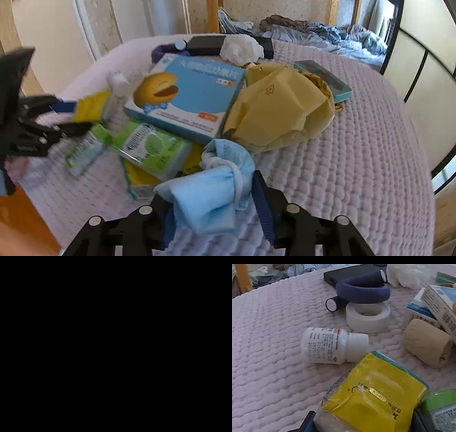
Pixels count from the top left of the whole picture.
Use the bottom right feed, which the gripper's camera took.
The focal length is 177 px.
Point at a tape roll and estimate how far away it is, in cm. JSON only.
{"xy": [368, 314], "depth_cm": 19.5}
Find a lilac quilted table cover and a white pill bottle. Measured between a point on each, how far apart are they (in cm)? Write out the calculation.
Lilac quilted table cover: pixel (236, 372), depth ≈ 14.7 cm
White pill bottle: pixel (331, 346), depth ≈ 13.8 cm
Offset across the image ≈ 10.7 cm
Depth offset = 14.7 - 13.8 = 0.9 cm
Straight-line distance = √(offset across the image² + depth offset²) = √(10.7² + 0.9²) = 10.7 cm
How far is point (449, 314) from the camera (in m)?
0.144
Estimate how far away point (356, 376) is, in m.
0.117
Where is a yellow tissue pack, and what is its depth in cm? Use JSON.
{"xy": [374, 403], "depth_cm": 10.6}
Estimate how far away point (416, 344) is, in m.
0.153
